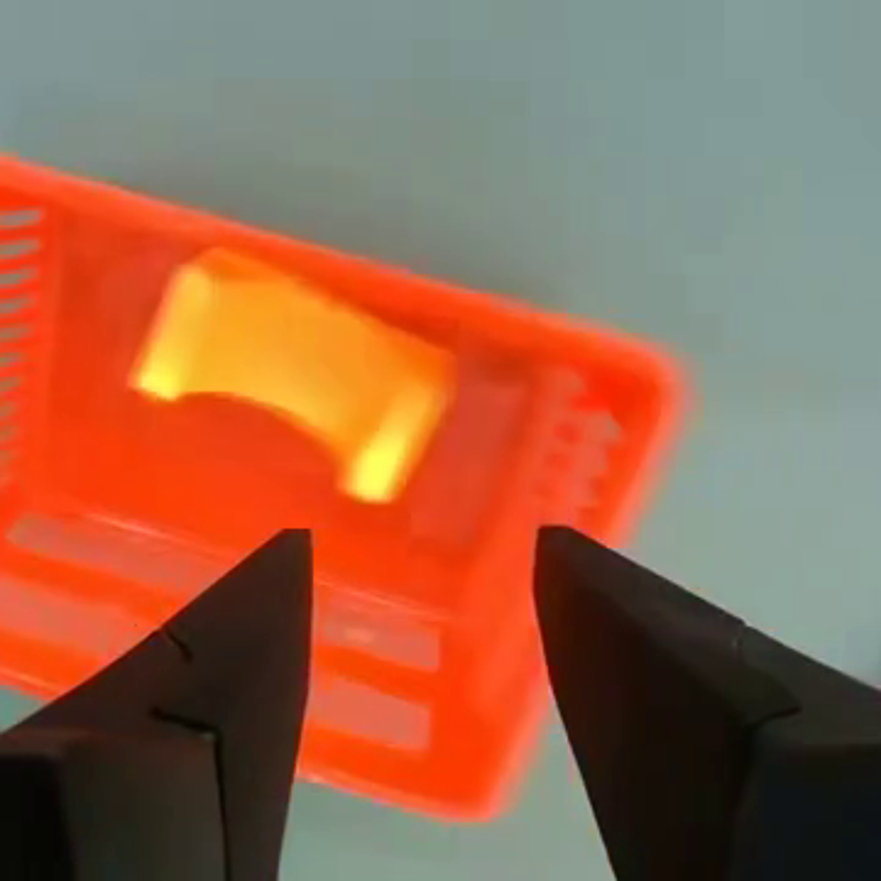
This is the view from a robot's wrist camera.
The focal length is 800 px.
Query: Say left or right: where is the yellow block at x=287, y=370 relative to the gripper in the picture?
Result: Left
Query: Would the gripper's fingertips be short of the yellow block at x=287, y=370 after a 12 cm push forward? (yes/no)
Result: No
